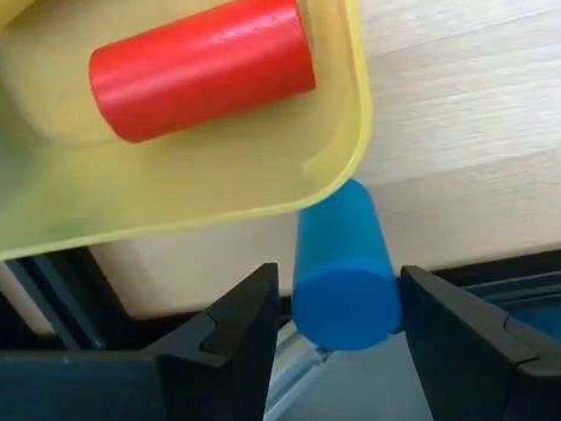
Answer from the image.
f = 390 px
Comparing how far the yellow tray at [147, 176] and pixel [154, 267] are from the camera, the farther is pixel [154, 267].
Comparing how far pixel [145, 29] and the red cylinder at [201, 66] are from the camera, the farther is pixel [145, 29].
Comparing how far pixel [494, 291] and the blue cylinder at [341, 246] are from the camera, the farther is pixel [494, 291].
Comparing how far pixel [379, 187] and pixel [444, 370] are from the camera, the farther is pixel [379, 187].
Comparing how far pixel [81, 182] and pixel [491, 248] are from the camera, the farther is pixel [491, 248].
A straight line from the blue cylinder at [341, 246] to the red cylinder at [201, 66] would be 6.1 cm long.
